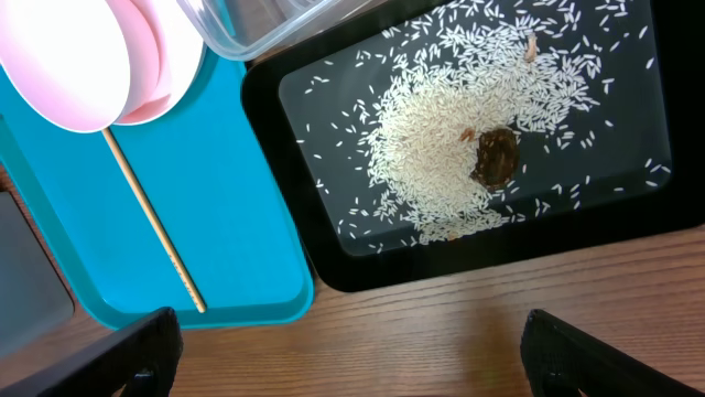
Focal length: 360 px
How much farther forward along the tool axis is the rice-strewn shallow black tray near (652, 210) than the fingertips?

14.2 cm

Would you need to slide right to line up with the teal tray near (194, 154)? Return a boolean.

false

Which side of the fingers is the rice-strewn shallow black tray near (652, 210) on, and how far over?

20.2 cm right

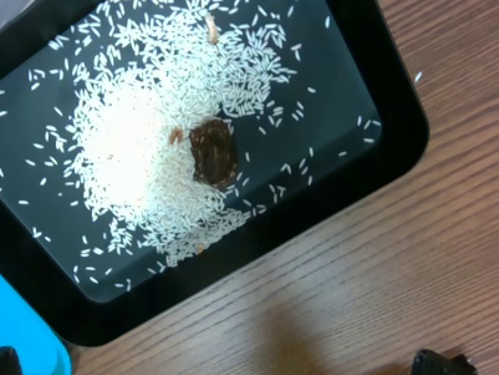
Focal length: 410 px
How much farther forward along the tool axis is the rice-strewn shallow black tray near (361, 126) than the fingertips?

20.1 cm

Would you need to slide right to line up with the rice-strewn shallow black tray? Return a boolean.

true

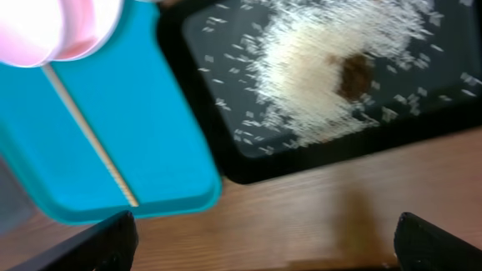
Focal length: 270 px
How much farther forward along the tool axis is the rice-strewn shallow black tray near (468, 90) than the fingertips?

16.8 cm

Would you need to slide right to line up with the rice-strewn shallow black tray? Return a boolean.

true

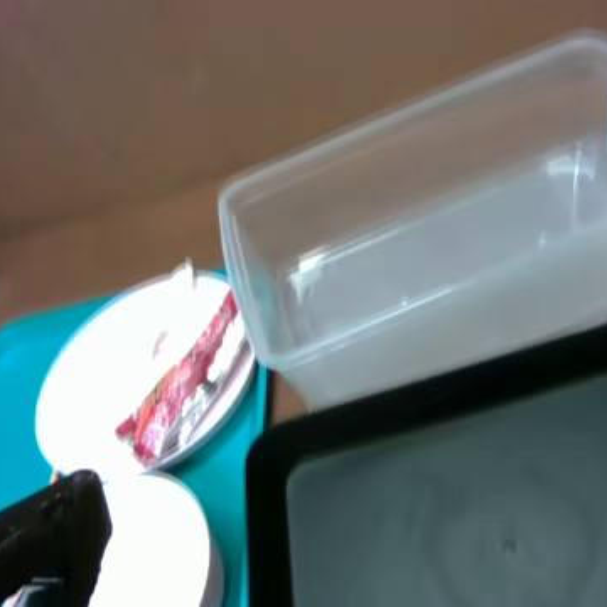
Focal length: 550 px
How much farther forward along the tool axis is the white plate near (103, 373) than the fingertips?

31.4 cm

Would you need to slide right to line up with the white plate near (103, 373)? Return a boolean.

false

